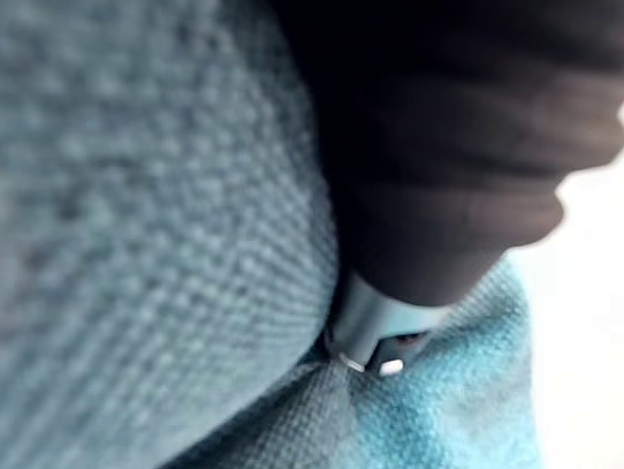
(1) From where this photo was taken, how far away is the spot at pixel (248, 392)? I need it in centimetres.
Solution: 7 cm.
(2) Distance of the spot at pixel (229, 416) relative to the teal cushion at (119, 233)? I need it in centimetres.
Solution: 5 cm.
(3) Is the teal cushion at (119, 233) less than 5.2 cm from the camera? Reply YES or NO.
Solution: YES.
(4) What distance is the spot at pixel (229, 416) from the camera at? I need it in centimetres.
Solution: 7 cm.
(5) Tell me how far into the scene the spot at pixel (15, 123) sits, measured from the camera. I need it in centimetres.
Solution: 4 cm.
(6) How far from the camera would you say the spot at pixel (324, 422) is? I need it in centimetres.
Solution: 8 cm.
